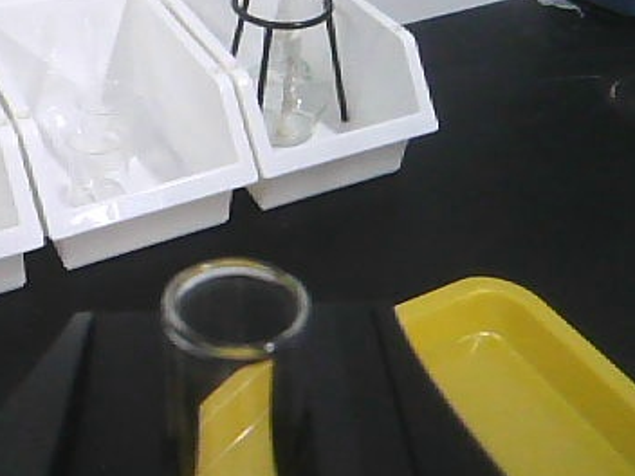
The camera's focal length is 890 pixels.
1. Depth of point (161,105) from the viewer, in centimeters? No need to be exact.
73 centimeters
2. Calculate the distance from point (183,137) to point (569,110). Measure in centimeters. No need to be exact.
37 centimeters
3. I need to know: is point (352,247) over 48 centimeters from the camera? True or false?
True
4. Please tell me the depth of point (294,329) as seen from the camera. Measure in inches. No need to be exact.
4 inches
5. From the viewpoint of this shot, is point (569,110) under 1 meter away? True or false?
True
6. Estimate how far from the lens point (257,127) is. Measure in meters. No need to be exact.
0.64 meters
